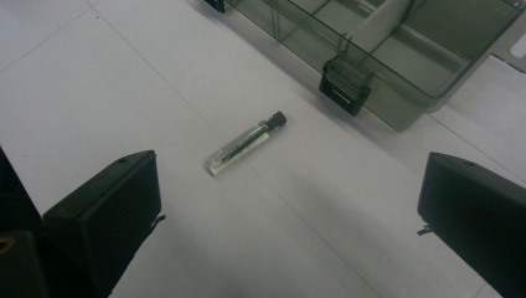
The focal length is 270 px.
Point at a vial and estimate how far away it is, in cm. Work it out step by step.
Location: (246, 144)
Edge pixels: (207, 169), (285, 115)
Apparent size = √((285 - 207)² + (169 - 115)²) = 95 px
True size ≈ 5.3 cm
Distance from the camera = focal length × true size / apparent size = 270 × 5.3 / 95 = 15.1 cm
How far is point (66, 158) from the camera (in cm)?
16.8
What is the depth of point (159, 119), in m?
0.17
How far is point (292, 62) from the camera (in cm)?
17.4
